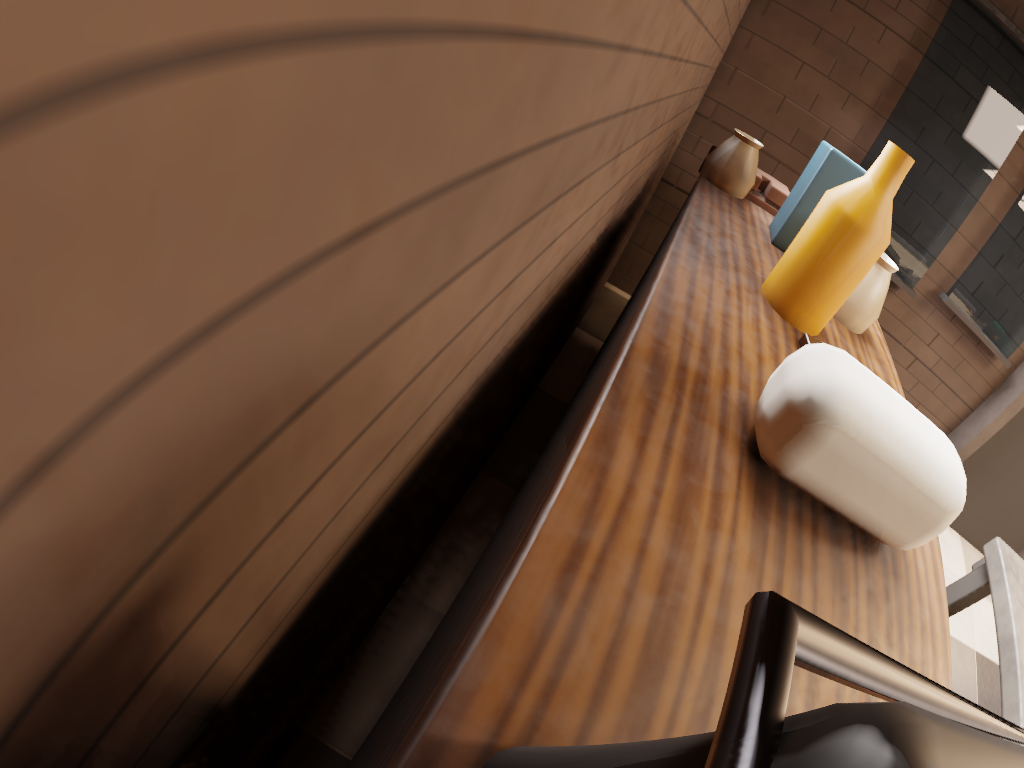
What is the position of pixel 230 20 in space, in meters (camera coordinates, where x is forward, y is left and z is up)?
(0.080, 0.068, 0.088)

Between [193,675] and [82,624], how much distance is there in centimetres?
16.6

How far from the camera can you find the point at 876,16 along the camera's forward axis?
4.097 ft

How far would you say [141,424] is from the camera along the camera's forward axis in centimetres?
12.7

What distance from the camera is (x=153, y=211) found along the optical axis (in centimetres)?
9.5

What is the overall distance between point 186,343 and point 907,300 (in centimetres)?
285.6

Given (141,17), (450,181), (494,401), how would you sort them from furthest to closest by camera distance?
(494,401)
(450,181)
(141,17)

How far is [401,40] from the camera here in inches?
5.56

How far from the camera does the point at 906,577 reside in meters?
0.545

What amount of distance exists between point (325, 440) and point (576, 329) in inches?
82.93

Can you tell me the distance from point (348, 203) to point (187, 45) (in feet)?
0.342

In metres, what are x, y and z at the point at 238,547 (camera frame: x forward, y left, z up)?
(0.237, 0.157, -0.094)

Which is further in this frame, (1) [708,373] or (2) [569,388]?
(2) [569,388]

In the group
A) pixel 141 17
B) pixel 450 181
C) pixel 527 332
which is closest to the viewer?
pixel 141 17

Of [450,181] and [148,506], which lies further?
[450,181]

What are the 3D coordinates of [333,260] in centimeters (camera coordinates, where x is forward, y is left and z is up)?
(19.2, 7.6, 5.3)

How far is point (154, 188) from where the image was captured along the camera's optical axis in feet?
0.301

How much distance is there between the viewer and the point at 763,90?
1.734 metres

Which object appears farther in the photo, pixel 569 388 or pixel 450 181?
pixel 569 388

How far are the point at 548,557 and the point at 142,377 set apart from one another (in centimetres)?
38.0

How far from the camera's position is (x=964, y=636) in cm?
170.8

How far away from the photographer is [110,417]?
11.2 cm

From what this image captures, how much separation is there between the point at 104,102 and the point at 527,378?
1.306 m
